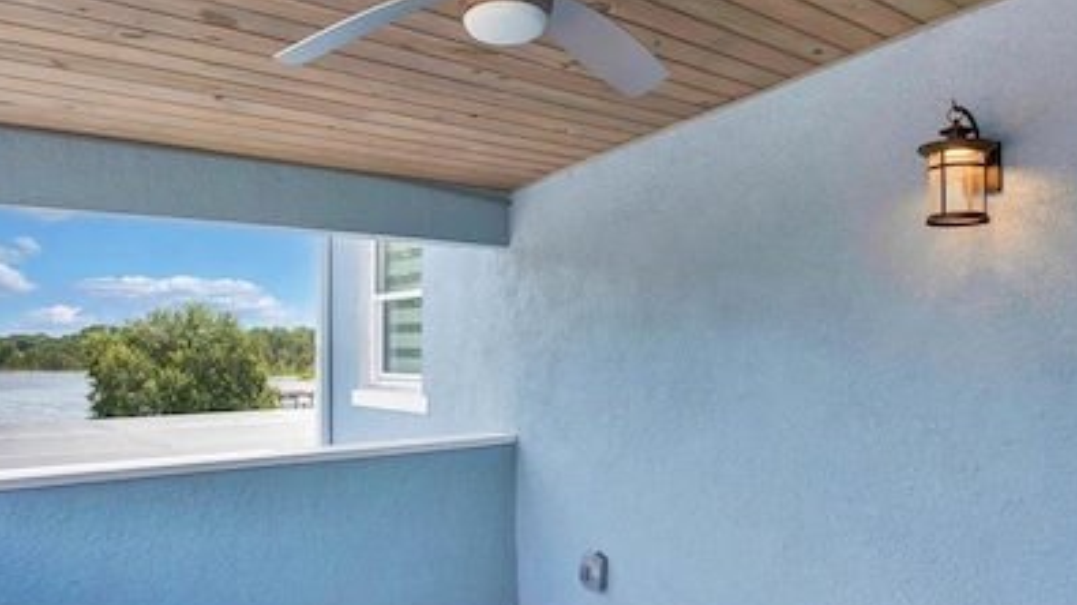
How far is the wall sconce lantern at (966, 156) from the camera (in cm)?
242.4
